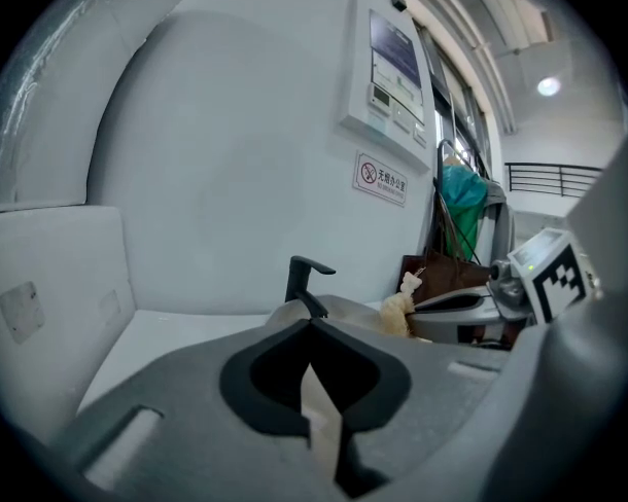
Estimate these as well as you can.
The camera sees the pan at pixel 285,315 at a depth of 27 centimetres.
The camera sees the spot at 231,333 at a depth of 29 centimetres.
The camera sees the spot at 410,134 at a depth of 42 centimetres.
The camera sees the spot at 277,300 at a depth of 40 centimetres.
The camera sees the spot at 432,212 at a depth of 55 centimetres.
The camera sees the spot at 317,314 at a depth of 23 centimetres.
